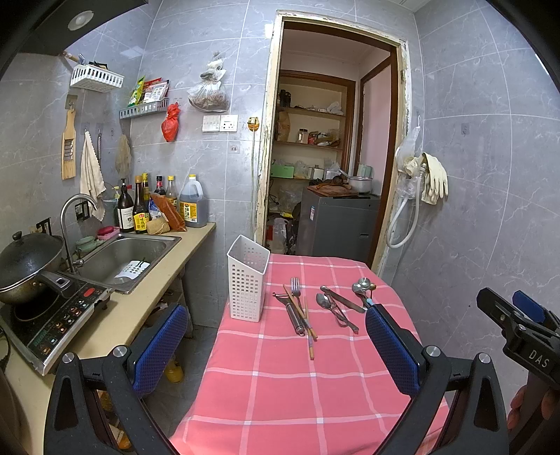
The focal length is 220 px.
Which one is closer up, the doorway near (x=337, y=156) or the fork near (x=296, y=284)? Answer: The fork.
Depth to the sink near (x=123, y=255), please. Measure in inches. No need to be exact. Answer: 32 in.
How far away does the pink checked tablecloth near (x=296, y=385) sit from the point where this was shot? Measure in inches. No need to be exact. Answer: 12 in.
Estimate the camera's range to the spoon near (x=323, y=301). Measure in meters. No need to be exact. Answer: 0.55 m.
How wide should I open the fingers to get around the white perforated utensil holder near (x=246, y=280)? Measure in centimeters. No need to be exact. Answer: 7 cm.
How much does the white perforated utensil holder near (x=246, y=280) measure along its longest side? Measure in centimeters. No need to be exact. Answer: 19 cm.
